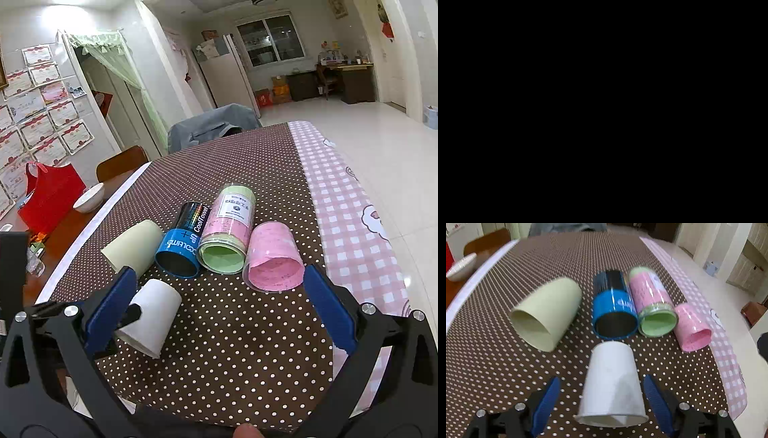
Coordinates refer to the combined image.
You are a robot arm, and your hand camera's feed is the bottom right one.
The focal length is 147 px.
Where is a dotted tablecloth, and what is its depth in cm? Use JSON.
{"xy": [492, 370], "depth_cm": 18.1}
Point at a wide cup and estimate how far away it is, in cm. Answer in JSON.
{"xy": [550, 310], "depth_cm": 16.9}
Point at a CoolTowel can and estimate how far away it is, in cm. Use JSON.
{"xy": [614, 306], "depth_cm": 18.4}
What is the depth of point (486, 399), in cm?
15.3
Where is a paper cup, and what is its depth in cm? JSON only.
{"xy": [611, 384], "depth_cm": 13.1}
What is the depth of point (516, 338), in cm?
21.8
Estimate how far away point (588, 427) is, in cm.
15.6
